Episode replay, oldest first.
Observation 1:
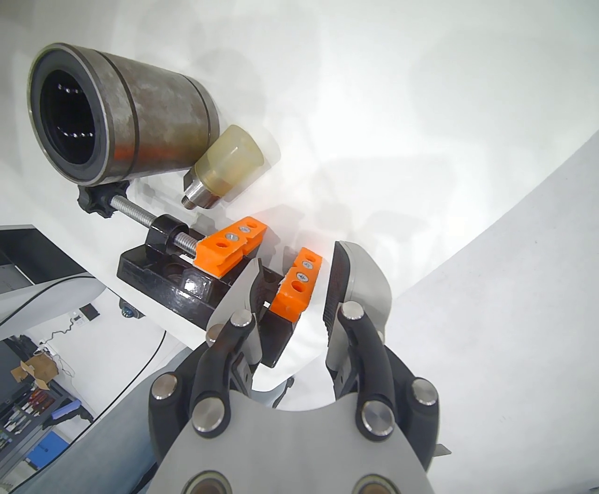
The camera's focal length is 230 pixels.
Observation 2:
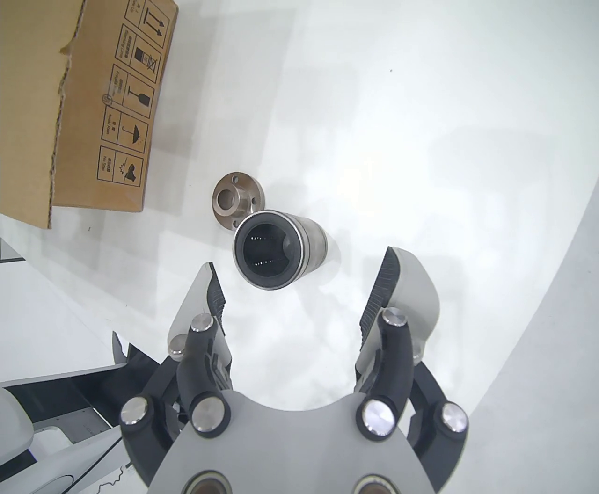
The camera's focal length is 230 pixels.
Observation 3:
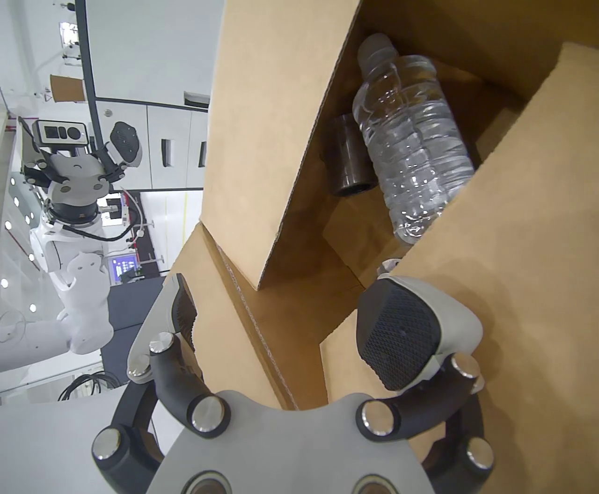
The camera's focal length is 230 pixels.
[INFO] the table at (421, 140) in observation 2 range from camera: 17.1 centimetres
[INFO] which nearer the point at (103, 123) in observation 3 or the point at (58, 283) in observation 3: The point at (58, 283) in observation 3
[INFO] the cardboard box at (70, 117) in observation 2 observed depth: 17.8 centimetres
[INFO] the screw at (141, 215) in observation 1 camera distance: 13.5 centimetres
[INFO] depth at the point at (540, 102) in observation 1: 9.0 centimetres
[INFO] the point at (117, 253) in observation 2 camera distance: 29.6 centimetres
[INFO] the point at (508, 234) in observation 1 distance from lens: 64.0 centimetres
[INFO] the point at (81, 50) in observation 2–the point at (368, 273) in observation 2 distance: 30.8 centimetres
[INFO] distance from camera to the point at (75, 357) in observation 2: 134.5 centimetres
